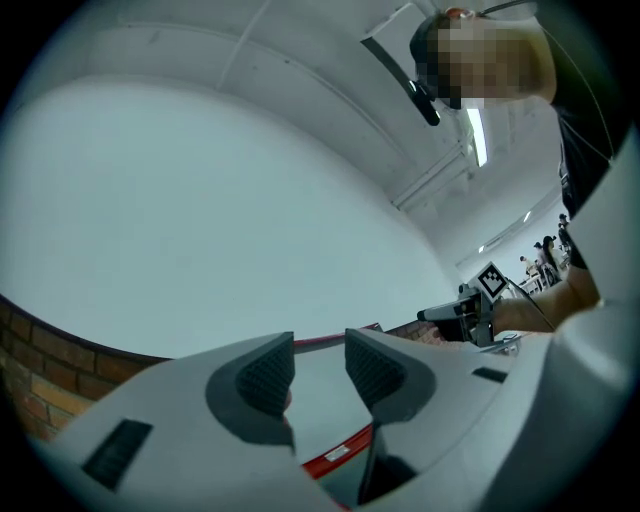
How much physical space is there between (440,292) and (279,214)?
1.759 m

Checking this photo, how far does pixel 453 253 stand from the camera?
2.685 metres

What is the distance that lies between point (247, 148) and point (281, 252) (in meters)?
0.506

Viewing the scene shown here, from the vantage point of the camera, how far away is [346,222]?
69.3 centimetres

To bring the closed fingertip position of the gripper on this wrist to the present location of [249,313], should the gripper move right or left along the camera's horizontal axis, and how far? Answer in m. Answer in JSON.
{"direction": "left", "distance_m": 0.138}

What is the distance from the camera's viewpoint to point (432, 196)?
7.683ft

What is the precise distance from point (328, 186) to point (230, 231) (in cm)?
63.8

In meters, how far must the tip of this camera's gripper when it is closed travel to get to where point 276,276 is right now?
0.243

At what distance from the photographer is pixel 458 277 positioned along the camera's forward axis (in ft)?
8.260

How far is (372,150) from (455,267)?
117.15 inches

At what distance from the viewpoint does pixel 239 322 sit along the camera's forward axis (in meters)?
0.235

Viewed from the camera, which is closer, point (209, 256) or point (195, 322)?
point (195, 322)

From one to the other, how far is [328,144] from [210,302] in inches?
70.13

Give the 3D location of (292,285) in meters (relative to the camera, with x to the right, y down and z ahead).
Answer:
(-0.063, 0.069, 0.343)

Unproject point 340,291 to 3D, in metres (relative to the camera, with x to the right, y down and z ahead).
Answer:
(0.060, 0.104, 0.430)

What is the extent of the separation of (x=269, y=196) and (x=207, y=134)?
1.301 ft

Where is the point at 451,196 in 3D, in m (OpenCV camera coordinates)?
(2.886, -1.303, 2.562)

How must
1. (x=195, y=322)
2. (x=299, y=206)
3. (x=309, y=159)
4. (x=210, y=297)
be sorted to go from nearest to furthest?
(x=195, y=322) → (x=210, y=297) → (x=299, y=206) → (x=309, y=159)

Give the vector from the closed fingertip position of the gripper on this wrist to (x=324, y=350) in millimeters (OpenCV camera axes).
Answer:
(2, 153, 186)

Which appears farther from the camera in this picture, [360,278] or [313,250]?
[360,278]

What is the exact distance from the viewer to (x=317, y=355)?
0.280 m

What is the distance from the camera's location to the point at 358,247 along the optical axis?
0.640 metres

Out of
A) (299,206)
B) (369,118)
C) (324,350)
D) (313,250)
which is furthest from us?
(369,118)

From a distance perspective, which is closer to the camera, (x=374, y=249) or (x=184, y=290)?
(x=184, y=290)

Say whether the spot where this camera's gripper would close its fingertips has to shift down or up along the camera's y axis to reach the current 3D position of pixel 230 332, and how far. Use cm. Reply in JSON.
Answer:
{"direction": "down", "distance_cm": 7.6}

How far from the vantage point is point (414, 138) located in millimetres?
1565

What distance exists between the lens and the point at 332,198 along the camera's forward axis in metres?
0.740
